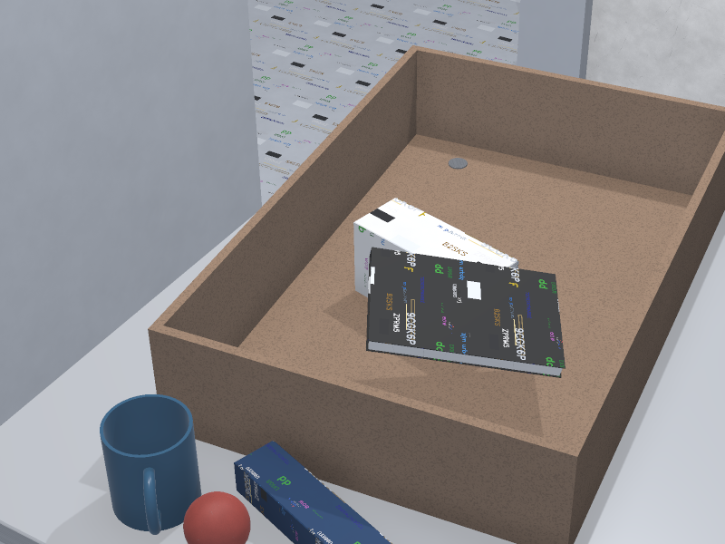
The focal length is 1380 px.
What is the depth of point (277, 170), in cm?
293.9
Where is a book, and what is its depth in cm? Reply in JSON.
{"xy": [464, 313], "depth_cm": 127.5}
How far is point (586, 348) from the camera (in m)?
1.387
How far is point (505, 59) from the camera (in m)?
3.327
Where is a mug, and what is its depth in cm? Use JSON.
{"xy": [153, 478], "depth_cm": 114.5}
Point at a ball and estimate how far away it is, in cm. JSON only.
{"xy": [217, 519], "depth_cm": 113.9}
